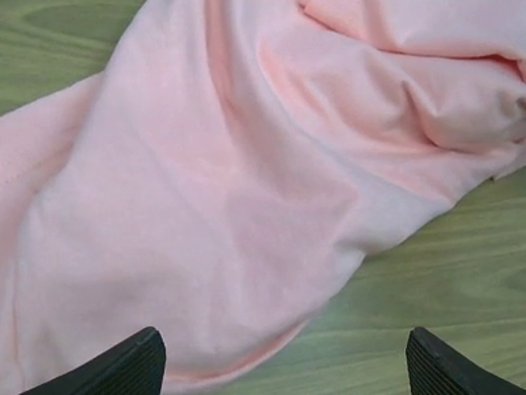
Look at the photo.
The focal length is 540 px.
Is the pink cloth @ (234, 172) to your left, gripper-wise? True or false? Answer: true
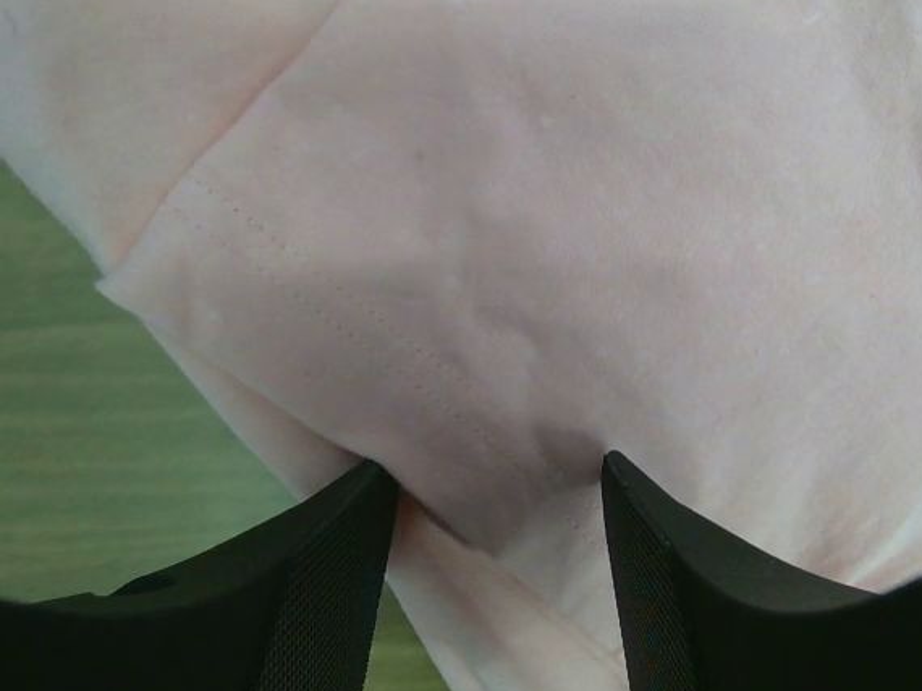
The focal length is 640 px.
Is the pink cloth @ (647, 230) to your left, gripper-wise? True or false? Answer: false
